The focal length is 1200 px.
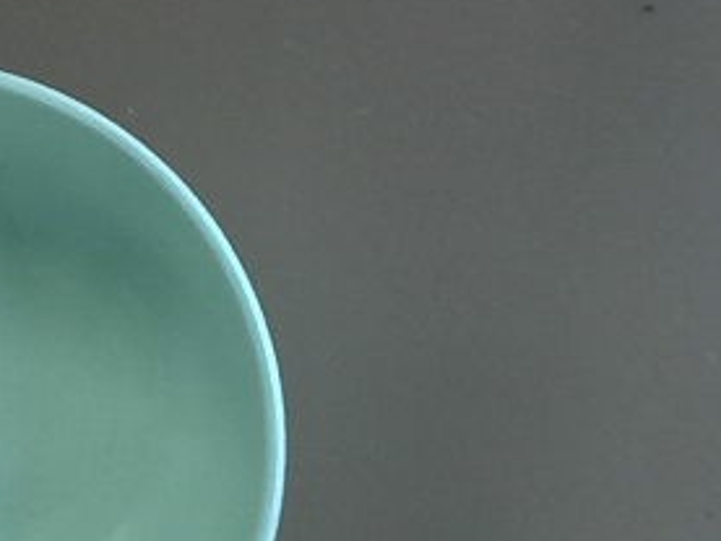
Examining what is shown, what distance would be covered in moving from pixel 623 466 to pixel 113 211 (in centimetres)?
11.3

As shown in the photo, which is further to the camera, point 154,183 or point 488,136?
point 488,136

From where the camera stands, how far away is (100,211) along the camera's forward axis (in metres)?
0.23

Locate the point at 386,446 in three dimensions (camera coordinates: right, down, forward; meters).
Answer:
(0.005, 0.036, 0.248)

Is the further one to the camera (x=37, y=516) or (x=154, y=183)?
(x=37, y=516)

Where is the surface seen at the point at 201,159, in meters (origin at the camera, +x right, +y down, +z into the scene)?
(-0.033, -0.023, 0.245)

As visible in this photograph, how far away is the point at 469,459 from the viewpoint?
0.812 feet

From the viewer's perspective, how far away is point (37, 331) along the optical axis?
24.0 cm

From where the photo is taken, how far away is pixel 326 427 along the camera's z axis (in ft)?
0.81

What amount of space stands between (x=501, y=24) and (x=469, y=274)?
0.168 feet

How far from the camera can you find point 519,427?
0.25 metres

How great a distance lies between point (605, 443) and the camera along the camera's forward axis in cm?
24.7

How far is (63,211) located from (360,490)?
8.2cm

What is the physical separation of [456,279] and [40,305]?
0.275 feet

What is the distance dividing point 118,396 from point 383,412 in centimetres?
5.3

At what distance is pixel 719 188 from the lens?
24.3 cm

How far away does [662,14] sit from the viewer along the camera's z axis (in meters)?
0.24

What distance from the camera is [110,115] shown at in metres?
0.24

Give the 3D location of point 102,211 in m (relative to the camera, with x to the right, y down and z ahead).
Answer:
(-0.049, -0.011, 0.228)

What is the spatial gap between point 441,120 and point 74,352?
0.286 feet
